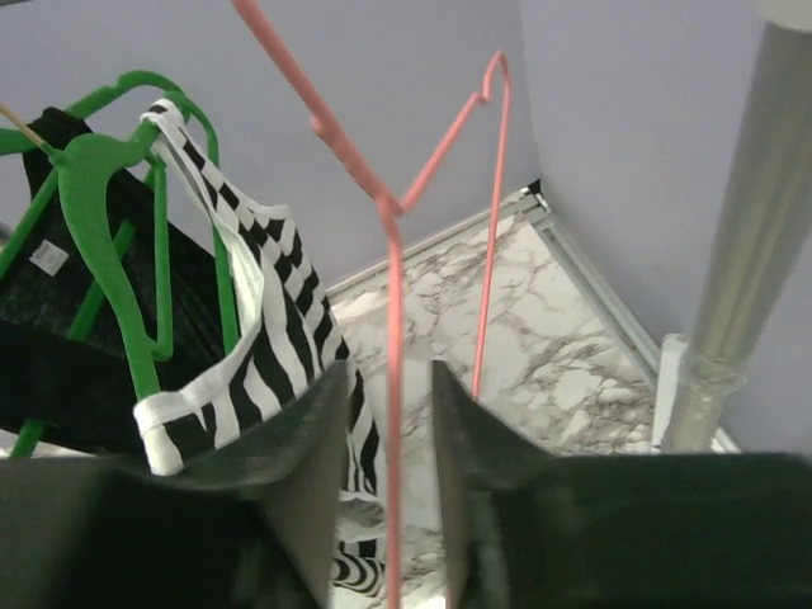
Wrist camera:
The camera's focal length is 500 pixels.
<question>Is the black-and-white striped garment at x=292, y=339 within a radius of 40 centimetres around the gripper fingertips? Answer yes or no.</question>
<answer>Yes.</answer>
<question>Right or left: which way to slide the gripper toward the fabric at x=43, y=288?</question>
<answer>Left.</answer>
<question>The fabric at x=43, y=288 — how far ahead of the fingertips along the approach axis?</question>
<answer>15.2 centimetres.</answer>
